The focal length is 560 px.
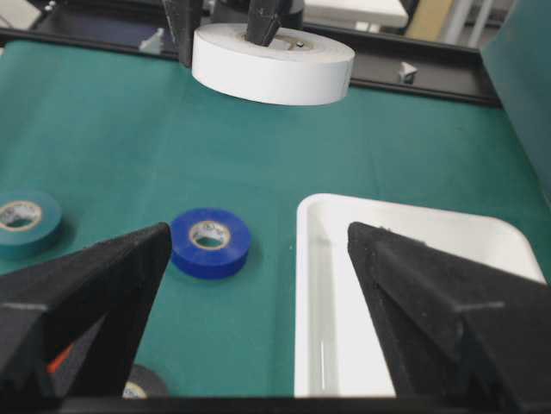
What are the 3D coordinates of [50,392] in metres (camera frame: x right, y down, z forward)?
(-0.036, 0.029, 0.090)

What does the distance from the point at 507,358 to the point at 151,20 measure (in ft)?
2.684

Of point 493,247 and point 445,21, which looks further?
point 445,21

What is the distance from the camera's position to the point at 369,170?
2.085 feet

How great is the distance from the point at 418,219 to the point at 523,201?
18.7cm

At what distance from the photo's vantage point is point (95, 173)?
21.88 inches

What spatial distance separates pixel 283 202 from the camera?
0.569 meters

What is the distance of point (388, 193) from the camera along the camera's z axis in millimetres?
609

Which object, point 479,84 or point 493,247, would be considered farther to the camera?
point 479,84

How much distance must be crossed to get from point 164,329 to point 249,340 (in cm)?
6.6

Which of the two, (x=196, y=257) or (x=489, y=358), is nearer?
(x=489, y=358)

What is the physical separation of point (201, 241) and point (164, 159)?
133 mm

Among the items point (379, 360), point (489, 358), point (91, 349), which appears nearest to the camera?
point (489, 358)

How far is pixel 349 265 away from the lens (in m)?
0.518

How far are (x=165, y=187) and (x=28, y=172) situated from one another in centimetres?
13.2

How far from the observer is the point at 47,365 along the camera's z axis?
88mm

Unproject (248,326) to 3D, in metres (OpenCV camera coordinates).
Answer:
(-0.019, 0.089, 0.448)

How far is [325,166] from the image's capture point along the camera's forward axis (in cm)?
62.8

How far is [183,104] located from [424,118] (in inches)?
12.46

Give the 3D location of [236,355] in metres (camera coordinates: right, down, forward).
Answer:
(-0.028, 0.107, 0.425)

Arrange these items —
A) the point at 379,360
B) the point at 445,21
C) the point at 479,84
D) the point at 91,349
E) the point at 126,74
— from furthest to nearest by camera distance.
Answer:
the point at 445,21 > the point at 479,84 > the point at 126,74 > the point at 379,360 > the point at 91,349

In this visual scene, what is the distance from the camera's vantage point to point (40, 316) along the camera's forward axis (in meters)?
0.086

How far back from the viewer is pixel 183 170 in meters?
0.581
